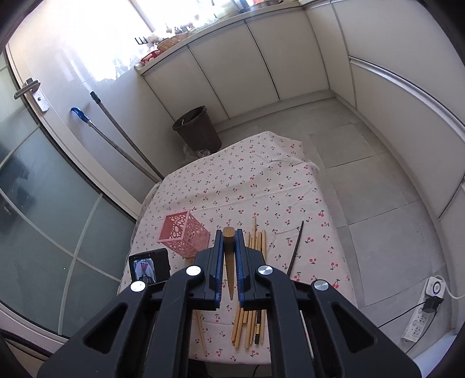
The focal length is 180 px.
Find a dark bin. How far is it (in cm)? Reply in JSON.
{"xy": [197, 130], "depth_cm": 105.5}
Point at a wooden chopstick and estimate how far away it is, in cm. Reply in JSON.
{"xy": [229, 253], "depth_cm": 11.4}
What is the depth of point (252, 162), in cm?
53.4
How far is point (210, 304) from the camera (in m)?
0.066
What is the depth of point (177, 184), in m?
0.653
